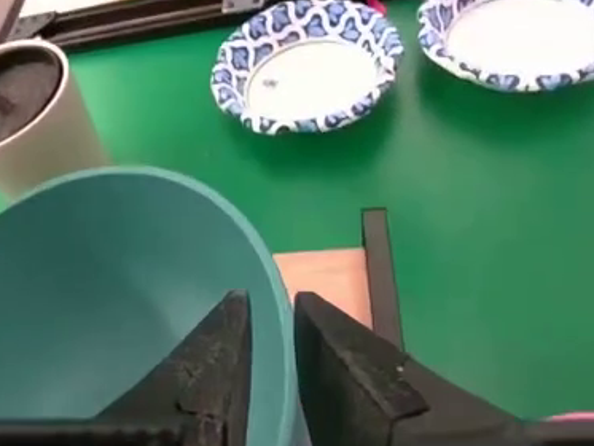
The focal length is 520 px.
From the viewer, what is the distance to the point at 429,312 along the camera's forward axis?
0.395 metres

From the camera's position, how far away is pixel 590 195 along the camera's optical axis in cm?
43.0

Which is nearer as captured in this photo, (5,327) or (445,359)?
(5,327)

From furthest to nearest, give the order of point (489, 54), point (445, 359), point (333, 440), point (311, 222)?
1. point (489, 54)
2. point (311, 222)
3. point (445, 359)
4. point (333, 440)

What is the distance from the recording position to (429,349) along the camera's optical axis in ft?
1.250

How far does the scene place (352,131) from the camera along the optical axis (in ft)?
1.627

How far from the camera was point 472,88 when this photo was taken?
1.654 feet

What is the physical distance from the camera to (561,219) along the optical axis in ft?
1.386

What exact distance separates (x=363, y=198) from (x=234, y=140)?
144 mm

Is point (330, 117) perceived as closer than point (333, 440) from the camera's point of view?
No

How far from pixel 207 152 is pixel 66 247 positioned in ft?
1.077

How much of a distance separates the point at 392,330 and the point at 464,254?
227 millimetres

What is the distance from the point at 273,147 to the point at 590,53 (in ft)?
0.964

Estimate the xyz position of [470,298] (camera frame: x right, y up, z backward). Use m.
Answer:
(0.125, -0.055, -0.397)

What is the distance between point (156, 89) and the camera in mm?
567

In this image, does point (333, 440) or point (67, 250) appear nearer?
point (333, 440)

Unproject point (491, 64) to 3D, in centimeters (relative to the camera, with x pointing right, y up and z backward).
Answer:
(17.9, 14.9, -51.1)

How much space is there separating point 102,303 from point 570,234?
353 millimetres

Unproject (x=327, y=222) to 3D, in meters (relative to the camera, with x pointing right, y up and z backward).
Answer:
(0.024, 0.001, -0.447)

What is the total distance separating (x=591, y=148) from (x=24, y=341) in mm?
445

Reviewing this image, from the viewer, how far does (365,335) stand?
0.086 metres

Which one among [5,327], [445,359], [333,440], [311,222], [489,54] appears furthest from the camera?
[489,54]

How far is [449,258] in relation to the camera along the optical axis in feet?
1.363
